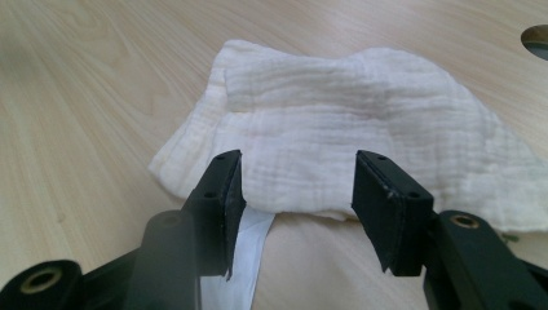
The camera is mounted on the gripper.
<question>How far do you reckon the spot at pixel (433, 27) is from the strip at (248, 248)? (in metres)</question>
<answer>0.245</answer>
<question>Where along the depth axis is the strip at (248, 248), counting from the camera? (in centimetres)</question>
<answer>16.0</answer>
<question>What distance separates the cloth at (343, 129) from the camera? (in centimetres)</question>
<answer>18.0</answer>
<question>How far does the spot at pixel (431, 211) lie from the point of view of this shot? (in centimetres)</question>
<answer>7.0</answer>
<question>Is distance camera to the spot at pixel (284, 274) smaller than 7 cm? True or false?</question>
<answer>False</answer>
